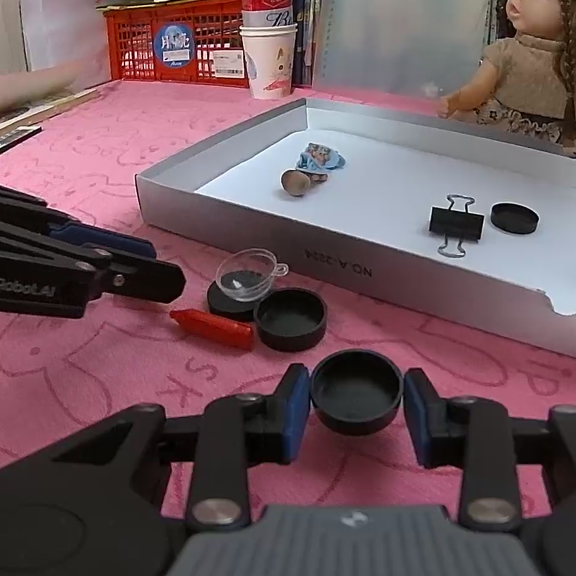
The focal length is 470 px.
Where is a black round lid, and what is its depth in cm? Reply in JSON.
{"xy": [355, 386], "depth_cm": 16.0}
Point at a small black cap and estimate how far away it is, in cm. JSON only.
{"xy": [513, 218], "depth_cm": 30.4}
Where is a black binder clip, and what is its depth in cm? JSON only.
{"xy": [457, 224], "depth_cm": 28.7}
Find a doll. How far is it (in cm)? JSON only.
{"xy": [566, 79], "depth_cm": 39.5}
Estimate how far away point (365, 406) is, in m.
0.158
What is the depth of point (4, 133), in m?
0.501
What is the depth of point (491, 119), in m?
0.459
